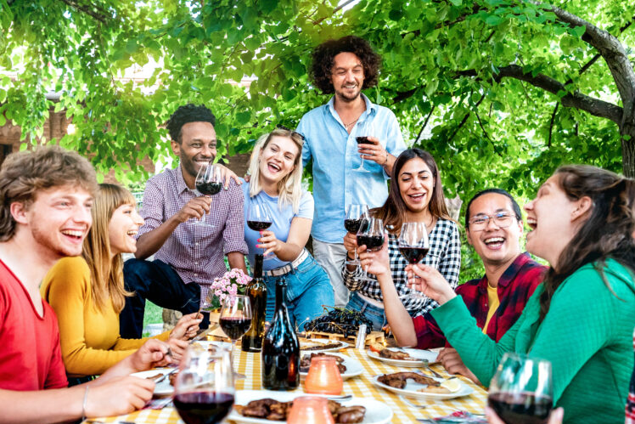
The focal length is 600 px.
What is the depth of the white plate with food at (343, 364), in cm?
214.1
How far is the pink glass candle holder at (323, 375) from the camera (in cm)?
170.7
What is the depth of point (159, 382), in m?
1.772
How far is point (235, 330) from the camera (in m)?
2.180
